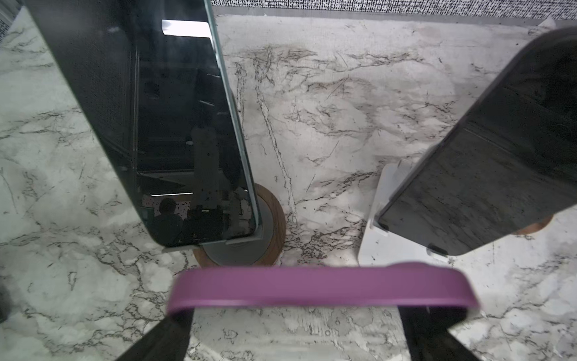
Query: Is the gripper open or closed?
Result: Open
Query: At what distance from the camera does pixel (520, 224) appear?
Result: about 5.1 in
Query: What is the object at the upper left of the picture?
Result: It is a phone with a dark, shiny screen, propped on a stand.
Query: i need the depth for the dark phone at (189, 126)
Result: about 4.6 in
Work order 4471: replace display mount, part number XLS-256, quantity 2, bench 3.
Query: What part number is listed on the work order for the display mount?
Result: XLS-256
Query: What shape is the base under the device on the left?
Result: The base is round.
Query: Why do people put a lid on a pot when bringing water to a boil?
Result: The lid traps heat, so the water boils faster.
